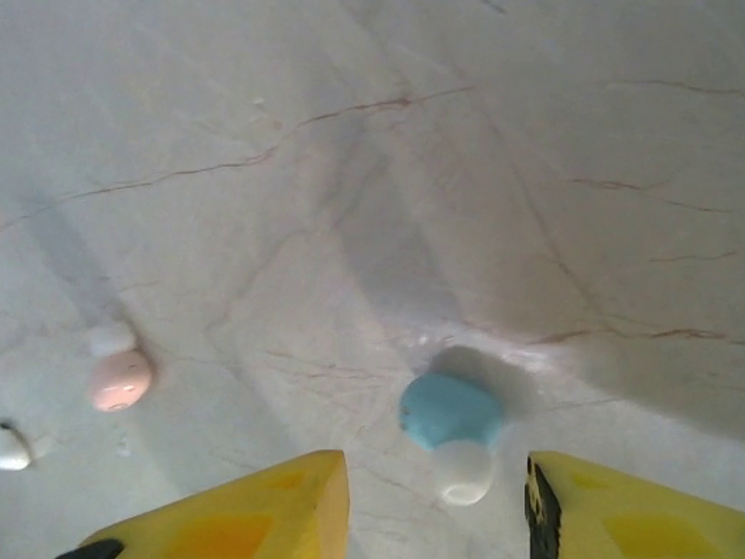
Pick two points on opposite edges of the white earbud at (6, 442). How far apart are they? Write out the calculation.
Physical size ≈ 1.9 cm
Opposite edges: (6, 421), (6, 470)
Apparent size = 470 − 421 = 49 px
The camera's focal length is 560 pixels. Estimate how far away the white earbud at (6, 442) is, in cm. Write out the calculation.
Depth = focal length × physical size ÷ apparent size = 560 × 1.9 ÷ 49 = 21.7 cm
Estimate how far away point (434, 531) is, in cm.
13.9
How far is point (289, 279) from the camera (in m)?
0.13
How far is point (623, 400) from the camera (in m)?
0.11
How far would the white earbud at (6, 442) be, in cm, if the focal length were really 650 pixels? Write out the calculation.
Depth = focal length × physical size ÷ apparent size = 650 × 1.9 ÷ 49 = 25.2 cm
